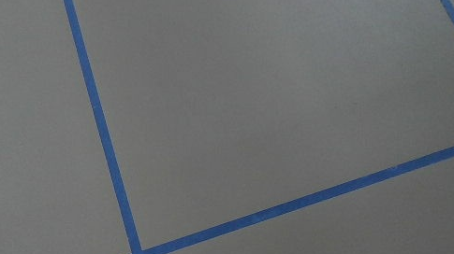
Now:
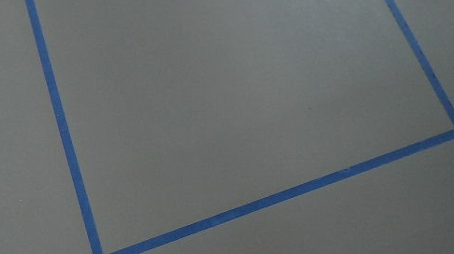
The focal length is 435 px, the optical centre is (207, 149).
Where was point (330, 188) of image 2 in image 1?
[377, 186]
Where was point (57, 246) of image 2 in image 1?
[95, 239]
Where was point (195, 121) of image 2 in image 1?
[235, 115]
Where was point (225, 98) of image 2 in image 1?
[266, 91]
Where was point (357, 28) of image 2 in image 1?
[405, 19]
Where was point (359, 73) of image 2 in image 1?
[407, 66]
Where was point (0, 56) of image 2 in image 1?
[37, 46]
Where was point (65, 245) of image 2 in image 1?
[103, 239]
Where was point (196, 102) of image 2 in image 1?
[236, 95]
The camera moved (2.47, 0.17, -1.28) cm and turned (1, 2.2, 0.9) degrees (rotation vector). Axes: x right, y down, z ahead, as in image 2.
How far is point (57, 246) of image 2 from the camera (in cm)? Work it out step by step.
Match in image 1: (95, 239)
Lens distortion: small
With the camera's turn undone = (95, 239) rotated by (-1, -2.2, -0.9) degrees = (78, 250)
Shift in x = 78 - 57 = 21 px
Pixels from centre = 78 - 207 = -129 px
Depth = (focal length · move right - pixels from centre · move ahead) / shift = (435 · 2.47 - (-129) · (-1.28)) / 21 = (1074.45 - 165.12) / 21 = 909.33 / 21 = 43.3 cm
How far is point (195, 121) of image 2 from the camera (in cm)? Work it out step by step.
Match in image 1: (235, 115)
Lens distortion: small
With the camera's turn undone = (235, 115) rotated by (-1, -2.2, -0.9) degrees = (218, 122)
Shift in x = 218 - 195 = 23 px
Pixels from centre = 218 - 207 = 11 px
Depth = (focal length · move right - pixels from centre · move ahead) / shift = (435 · 2.47 - 11 · (-1.28)) / 23 = (1074.45 - (-14.08)) / 23 = 1088.53 / 23 = 47.3 cm
